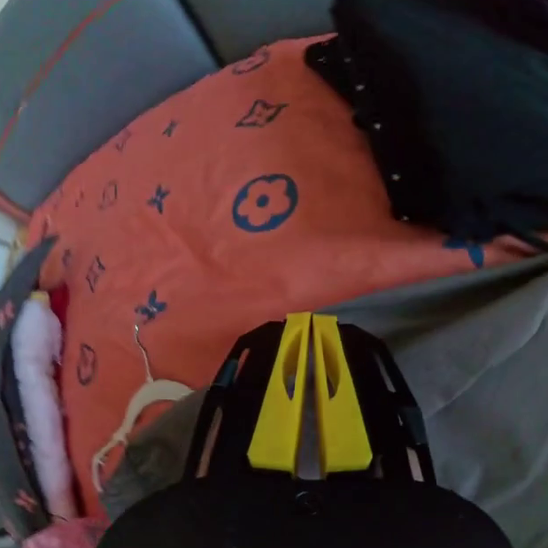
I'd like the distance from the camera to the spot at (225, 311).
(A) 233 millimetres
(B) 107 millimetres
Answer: (A)
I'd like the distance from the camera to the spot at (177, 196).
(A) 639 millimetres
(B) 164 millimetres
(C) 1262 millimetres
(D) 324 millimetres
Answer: (D)
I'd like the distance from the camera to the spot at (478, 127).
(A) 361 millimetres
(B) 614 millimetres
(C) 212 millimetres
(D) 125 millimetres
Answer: (D)
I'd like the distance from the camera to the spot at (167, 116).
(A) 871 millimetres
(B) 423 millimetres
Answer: (B)
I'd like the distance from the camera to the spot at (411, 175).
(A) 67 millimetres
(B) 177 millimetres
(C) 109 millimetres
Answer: (B)
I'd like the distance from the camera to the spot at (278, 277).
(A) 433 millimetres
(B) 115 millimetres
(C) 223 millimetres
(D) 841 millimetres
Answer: (C)
